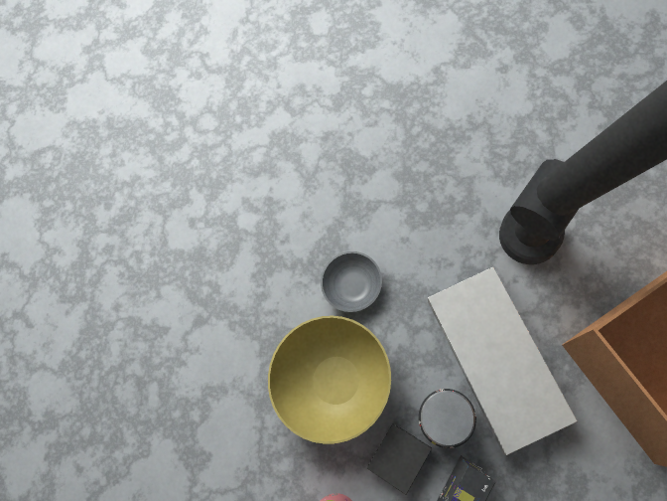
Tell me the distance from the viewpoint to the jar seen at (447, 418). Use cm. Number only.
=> 75.0
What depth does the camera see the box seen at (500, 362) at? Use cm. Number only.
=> 81.2
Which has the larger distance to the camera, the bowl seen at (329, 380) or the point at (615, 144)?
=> bowl seen at (329, 380)
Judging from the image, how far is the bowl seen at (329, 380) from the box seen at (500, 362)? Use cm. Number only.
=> 25.9
